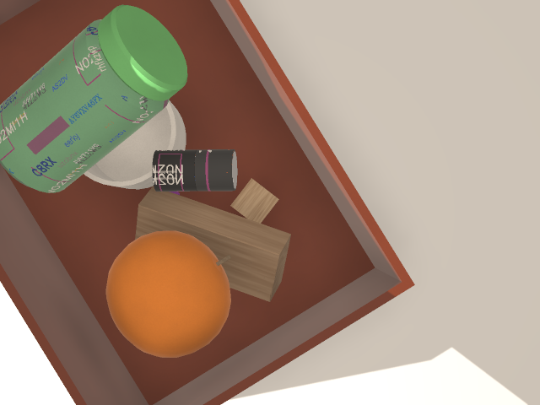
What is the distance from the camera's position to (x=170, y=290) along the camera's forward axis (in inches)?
27.61

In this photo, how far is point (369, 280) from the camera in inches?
29.80

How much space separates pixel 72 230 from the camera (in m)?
0.81

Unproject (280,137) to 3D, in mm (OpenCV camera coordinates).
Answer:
(8, -46, 815)

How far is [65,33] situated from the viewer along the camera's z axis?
816mm

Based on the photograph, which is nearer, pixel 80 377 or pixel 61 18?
pixel 80 377

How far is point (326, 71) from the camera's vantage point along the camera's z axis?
0.82 meters

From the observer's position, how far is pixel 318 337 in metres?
0.65

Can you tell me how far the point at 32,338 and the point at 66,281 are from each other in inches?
2.26

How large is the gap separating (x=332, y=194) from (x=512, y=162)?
5.43 inches

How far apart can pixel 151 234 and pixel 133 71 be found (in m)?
0.14

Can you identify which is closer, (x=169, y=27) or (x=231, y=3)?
(x=231, y=3)

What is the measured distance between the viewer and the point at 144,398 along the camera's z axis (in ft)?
2.67

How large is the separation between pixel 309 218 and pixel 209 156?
138mm

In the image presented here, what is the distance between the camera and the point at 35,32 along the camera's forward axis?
2.677 ft

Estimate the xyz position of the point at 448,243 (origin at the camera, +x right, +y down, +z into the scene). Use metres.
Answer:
(0.128, 0.029, 0.818)
